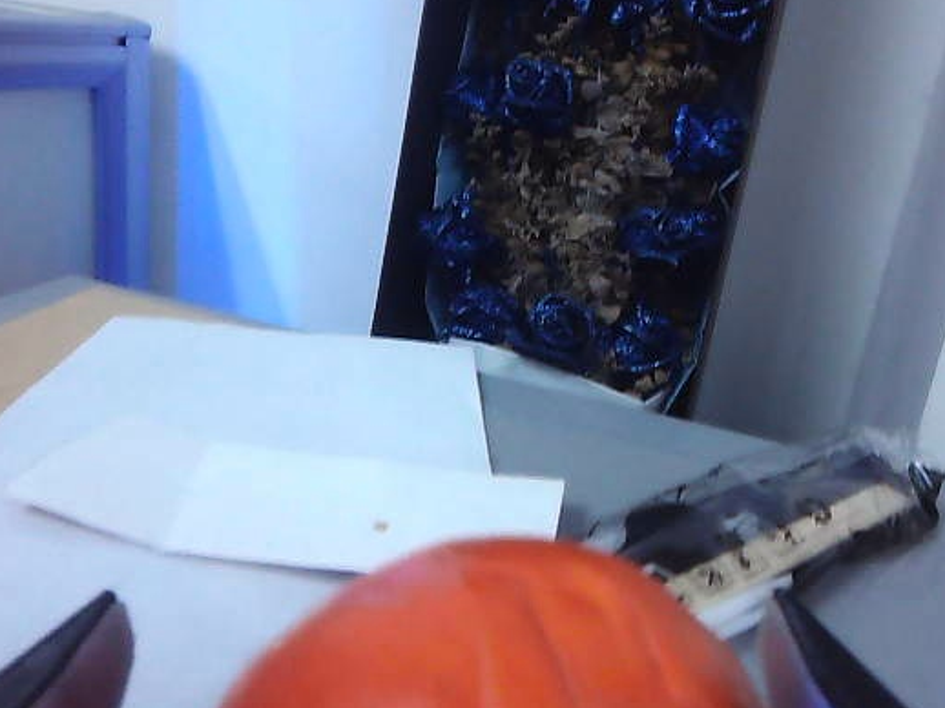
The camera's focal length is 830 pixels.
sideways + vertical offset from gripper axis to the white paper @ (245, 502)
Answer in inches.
left: 2.7 in, down: 3.5 in
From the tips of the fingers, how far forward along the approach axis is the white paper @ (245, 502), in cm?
around 9.7 cm
